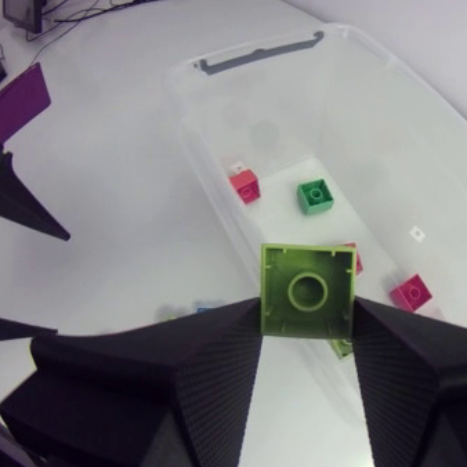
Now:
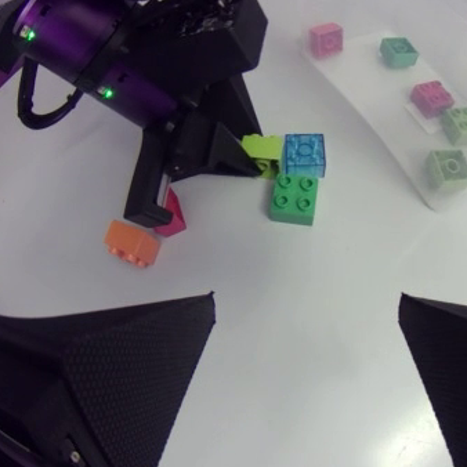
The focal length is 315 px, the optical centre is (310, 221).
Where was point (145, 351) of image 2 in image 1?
on the gripper
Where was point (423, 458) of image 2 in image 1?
out of view
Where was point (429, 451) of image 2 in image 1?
out of view
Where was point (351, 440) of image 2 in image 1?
out of view
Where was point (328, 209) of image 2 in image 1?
hidden
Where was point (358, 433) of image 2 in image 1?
out of view
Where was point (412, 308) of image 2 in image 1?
on the gripper
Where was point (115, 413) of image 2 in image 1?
on the gripper
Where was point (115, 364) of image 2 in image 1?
on the gripper
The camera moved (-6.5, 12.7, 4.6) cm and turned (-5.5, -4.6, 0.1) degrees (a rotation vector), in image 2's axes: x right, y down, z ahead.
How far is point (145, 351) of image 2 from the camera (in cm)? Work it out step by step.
Match in image 1: it moves with the camera, so can't triangulate
Depth by eye ≈ 6.1 cm
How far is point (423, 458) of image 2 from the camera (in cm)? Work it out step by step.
Match in image 1: out of view, so can't triangulate
Depth by eye ≈ 17.6 cm
